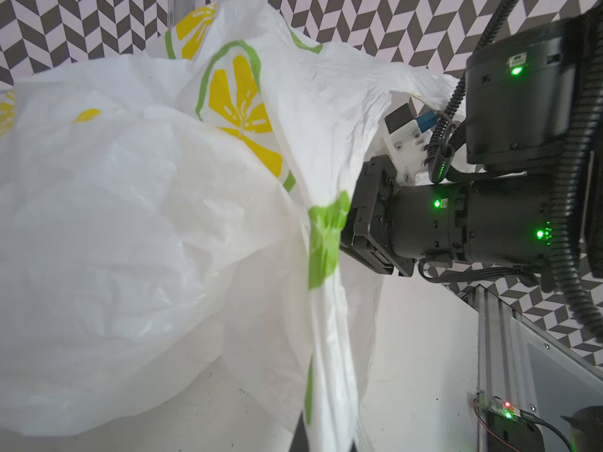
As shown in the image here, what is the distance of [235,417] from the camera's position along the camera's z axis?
20.5cm

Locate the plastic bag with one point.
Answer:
(114, 238)

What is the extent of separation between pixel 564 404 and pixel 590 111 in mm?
441

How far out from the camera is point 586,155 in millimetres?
123

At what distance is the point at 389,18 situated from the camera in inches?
15.46

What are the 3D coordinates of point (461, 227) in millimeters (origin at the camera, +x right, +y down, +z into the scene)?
(105, 1, 169)

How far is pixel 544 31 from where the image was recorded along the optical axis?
0.14m

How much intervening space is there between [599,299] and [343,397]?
1.917 ft

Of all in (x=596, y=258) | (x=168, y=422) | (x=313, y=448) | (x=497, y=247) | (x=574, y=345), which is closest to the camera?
(x=313, y=448)

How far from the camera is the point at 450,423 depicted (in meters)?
0.27

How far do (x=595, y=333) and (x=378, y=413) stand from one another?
199 mm

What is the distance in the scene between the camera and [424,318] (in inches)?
14.36

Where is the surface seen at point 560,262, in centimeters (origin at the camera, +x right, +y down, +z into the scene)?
(12.8, 1.7, 12.4)

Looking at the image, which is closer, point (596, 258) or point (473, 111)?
point (596, 258)

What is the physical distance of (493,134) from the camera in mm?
153

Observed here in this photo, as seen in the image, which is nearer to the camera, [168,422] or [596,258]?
[596,258]

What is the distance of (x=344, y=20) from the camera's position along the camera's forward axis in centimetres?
41.9

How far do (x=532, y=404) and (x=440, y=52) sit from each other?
1.541ft
